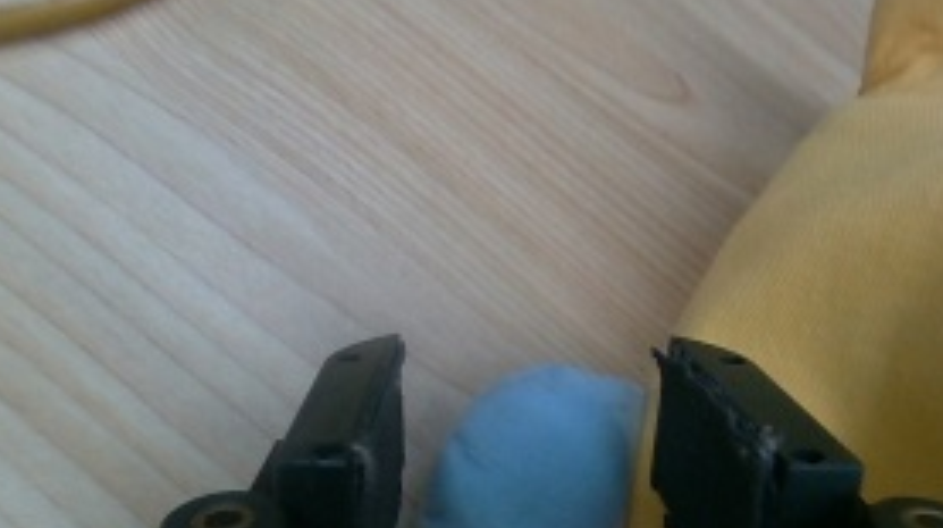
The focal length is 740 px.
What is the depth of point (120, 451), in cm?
11.2
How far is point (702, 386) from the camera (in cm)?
8.5
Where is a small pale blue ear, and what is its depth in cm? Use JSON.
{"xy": [522, 519], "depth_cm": 10.4}
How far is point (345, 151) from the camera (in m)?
0.144
